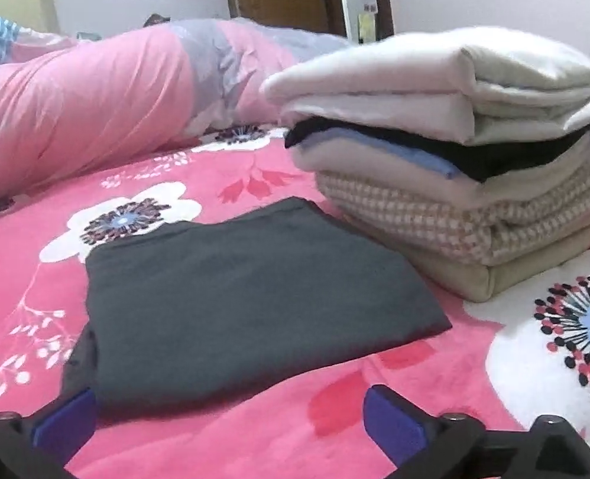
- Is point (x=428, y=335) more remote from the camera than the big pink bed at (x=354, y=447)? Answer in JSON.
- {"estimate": true}
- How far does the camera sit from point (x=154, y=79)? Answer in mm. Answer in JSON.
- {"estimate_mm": 794}
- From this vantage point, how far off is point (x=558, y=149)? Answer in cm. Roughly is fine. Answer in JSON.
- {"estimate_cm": 31}
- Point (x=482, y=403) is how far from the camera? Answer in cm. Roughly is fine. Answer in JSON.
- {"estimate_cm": 25}
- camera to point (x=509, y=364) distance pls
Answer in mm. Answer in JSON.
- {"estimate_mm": 267}
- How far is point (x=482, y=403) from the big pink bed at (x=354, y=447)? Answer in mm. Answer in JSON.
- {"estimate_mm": 89}
